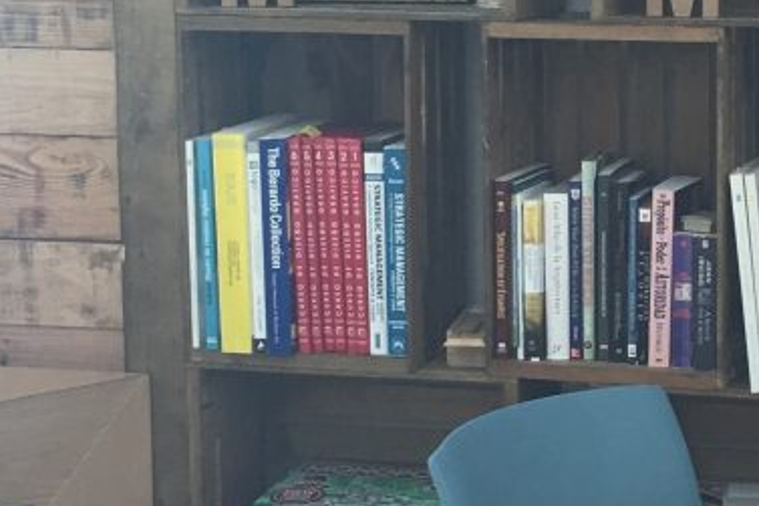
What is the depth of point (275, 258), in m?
3.00
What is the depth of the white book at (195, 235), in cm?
300.8
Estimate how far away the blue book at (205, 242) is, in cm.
299.6
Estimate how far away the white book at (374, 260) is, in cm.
298.0
